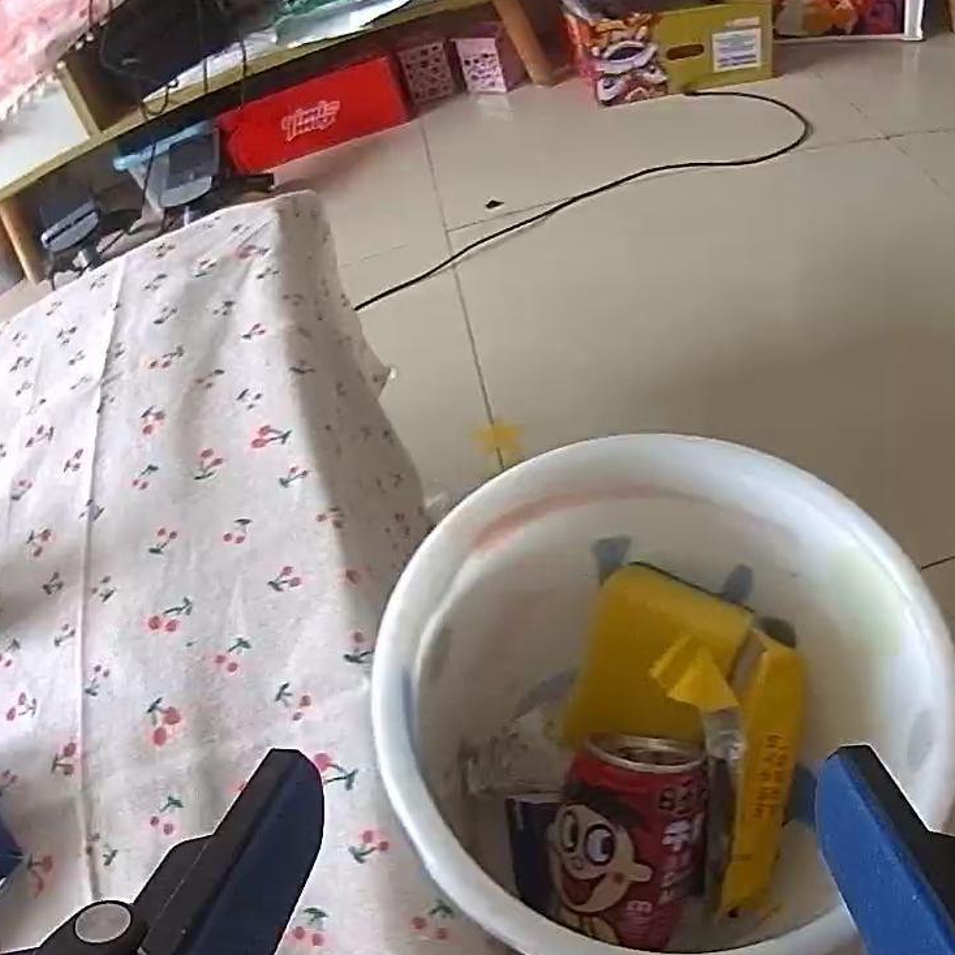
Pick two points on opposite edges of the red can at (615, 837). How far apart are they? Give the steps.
Real span ~ 6.0 cm
Opposite edges: (552, 825), (703, 855)
Apparent span = sqrt((703 - 552)**2 + (855 - 825)**2) = 154 px
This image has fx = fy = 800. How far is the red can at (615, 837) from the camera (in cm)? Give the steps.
Depth = focal length * real span / apparent span = 800 * 6.0 / 154 = 31.2 cm
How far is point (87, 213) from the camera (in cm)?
92.3
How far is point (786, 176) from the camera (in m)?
0.867
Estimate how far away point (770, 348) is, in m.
0.718
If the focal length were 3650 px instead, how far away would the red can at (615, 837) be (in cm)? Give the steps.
Depth = focal length * real span / apparent span = 3650 * 6.0 / 154 = 142.2 cm
